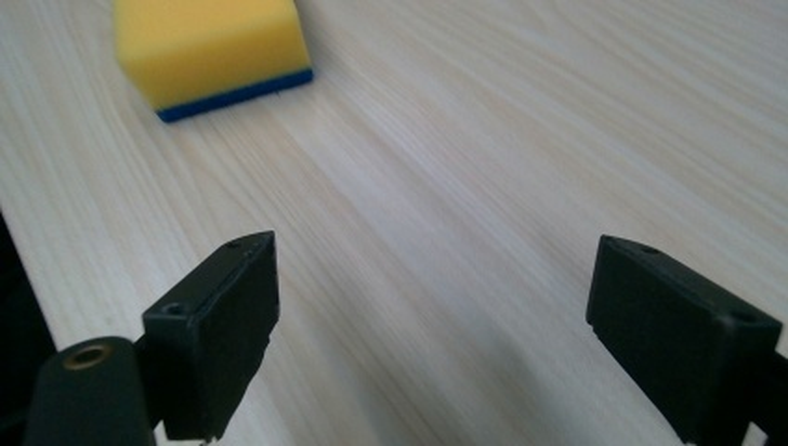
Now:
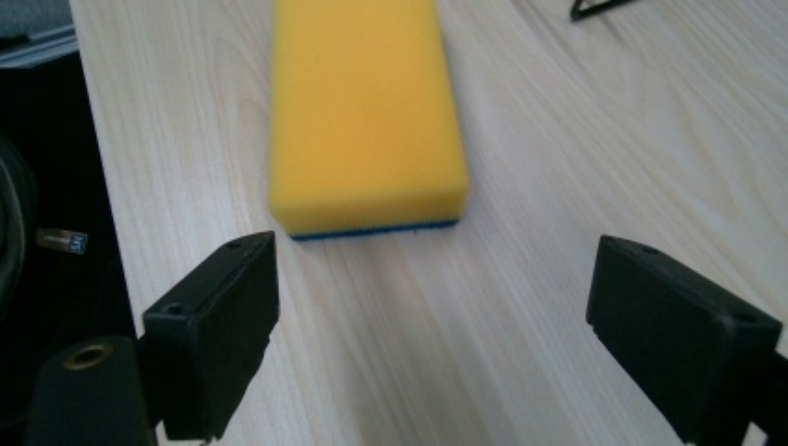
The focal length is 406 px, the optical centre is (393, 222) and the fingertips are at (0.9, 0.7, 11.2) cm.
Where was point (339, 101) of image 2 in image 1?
out of view
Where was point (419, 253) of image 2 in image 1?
[289, 115]
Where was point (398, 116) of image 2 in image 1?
out of view
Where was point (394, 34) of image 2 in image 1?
out of view
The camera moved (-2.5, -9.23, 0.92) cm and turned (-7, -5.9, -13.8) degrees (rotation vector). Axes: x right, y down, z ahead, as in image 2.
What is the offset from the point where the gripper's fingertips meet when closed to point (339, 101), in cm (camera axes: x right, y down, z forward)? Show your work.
Same point in image 1: out of view, so can't triangulate
Depth ≈ 15.0 cm
Right of the camera = (x - centre x) × depth / focal length = (339 - 393) × 15.0 / 406 = -2.0 cm
Down from the camera = (y - centre y) × depth / focal length = (101 - 222) × 15.0 / 406 = -4.5 cm
Offset = (right, down, depth) - fingertips = (-2.0, -4.5, 15.0) - (0.9, 0.7, 11.2) = (-2.9, -5.2, 3.8) cm
Between the fingers? no
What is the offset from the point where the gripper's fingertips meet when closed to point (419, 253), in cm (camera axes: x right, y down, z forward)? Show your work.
Same point in image 1: (289, 115)
Lens distortion: small
With the camera's turn undone = (289, 115) rotated by (7, 5.9, 13.8) degrees = (364, 45)
Disparity in y = 45 - 253 = -208 px
Pixels from centre = 45 - 222 = -177 px
Depth = (focal length × move down - pixels from centre × move ahead) / disparity = (406 × (-9.23) - (-177) × 0.92) / (-208) = (-3747.38 - (-162.84)) / (-208) = -3584.54 / (-208) = 17.2 cm
Right of the camera = (x - centre x) × depth / focal length = (419 - 393) × 17.2 / 406 = 1.1 cm
Down from the camera = (y - centre y) × depth / focal length = (253 - 222) × 17.2 / 406 = 1.3 cm
Offset = (right, down, depth) - fingertips = (1.1, 1.3, 17.2) - (0.9, 0.7, 11.2) = (0.2, 0.6, 6.0) cm
Between the fingers? no
